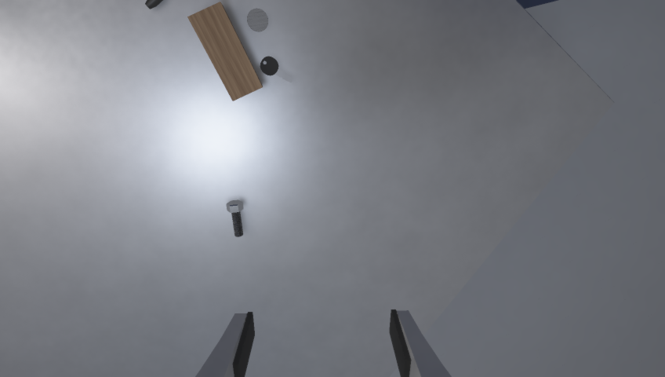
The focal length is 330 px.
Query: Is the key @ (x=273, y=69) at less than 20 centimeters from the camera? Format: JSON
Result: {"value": false}
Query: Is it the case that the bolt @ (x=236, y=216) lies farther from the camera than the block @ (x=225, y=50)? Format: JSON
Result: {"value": true}
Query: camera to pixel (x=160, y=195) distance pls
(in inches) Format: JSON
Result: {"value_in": 17.0}
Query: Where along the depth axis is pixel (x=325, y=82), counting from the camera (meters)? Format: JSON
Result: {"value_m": 0.421}
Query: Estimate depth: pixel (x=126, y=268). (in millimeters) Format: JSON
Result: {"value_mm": 455}
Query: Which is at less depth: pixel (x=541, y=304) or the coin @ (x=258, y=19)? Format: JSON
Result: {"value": "coin @ (x=258, y=19)"}
